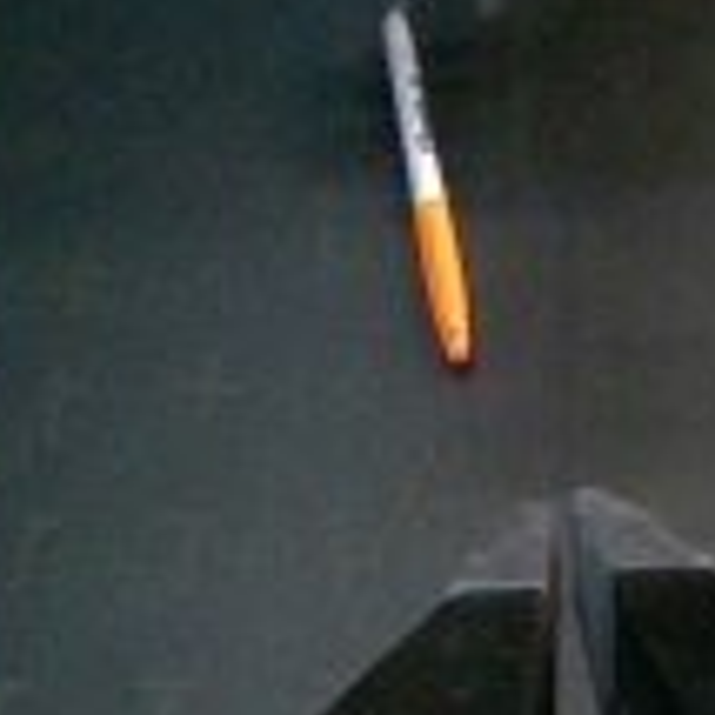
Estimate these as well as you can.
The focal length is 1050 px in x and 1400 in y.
Question: Tell me which of the spot at pixel (511, 130) and the spot at pixel (83, 691) is more distant from the lens.
Answer: the spot at pixel (511, 130)

Question: For this image, determine the depth of the spot at pixel (76, 691).
Answer: roughly 318 millimetres

Question: Straight-line distance, the spot at pixel (163, 604) to the spot at pixel (511, 130)?
Answer: roughly 185 millimetres

Question: What's the depth of the spot at pixel (571, 344) in this frame?
Answer: roughly 354 millimetres

Question: need distance the spot at pixel (76, 691) to the spot at pixel (83, 691)
Answer: roughly 2 millimetres

Question: what's the real distance the spot at pixel (644, 457) to the spot at pixel (317, 444)
Answer: roughly 106 millimetres

Question: How far off is the spot at pixel (317, 444) from whoever took this picture?
Answer: roughly 347 millimetres

